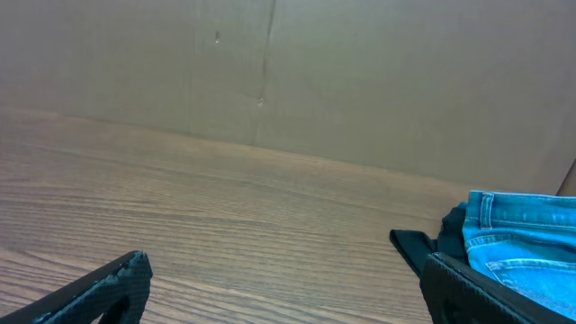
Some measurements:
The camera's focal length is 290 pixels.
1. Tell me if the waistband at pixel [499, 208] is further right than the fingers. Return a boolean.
true
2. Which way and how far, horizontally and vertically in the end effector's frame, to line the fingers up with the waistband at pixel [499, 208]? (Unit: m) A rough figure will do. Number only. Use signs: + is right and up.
(+0.28, -0.14)
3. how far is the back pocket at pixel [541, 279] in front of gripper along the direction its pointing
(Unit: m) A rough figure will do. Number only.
0.18
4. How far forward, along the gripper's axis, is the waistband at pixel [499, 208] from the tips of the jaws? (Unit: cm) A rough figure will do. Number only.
25
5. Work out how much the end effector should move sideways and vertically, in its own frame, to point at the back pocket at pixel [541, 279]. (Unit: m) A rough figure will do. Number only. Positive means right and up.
(+0.29, -0.19)
